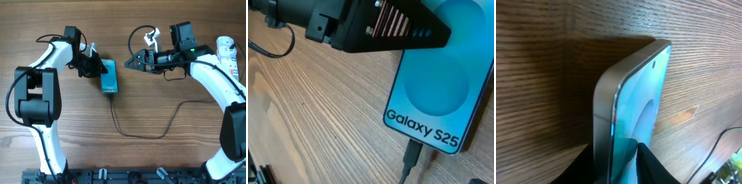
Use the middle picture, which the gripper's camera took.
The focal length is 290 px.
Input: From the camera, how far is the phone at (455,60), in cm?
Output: 23.2 cm.
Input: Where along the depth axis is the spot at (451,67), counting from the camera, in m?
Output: 0.234 m.
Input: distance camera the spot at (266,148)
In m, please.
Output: 0.593 m.
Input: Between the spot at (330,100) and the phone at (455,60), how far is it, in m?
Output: 0.212 m.
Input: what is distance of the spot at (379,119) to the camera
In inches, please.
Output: 12.7 in.
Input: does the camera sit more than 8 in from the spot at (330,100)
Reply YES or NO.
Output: YES.
